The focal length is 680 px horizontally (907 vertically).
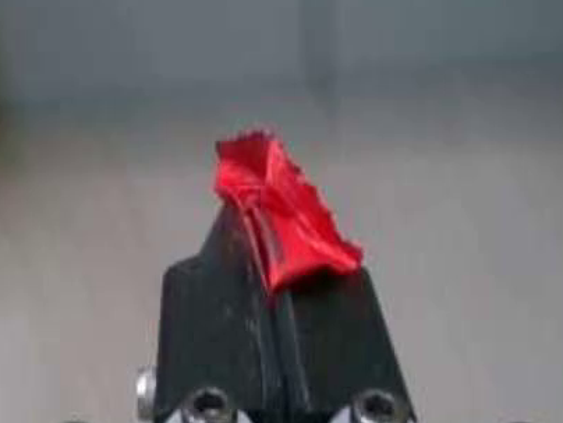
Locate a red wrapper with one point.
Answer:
(278, 207)

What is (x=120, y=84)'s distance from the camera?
3.389 feet

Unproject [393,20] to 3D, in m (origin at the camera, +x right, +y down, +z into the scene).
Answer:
(0.154, -0.202, 0.994)

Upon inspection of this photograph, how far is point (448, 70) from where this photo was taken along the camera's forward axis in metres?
1.012

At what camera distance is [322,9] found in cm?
99.2

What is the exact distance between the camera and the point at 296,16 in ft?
3.267

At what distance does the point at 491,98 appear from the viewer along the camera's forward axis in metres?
1.044

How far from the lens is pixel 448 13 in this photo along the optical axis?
988 millimetres

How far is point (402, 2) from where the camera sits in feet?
3.229

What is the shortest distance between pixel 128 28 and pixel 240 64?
172 mm

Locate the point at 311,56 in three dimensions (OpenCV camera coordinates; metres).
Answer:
(0.039, -0.169, 1.015)

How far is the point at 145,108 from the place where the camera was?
104.7 cm
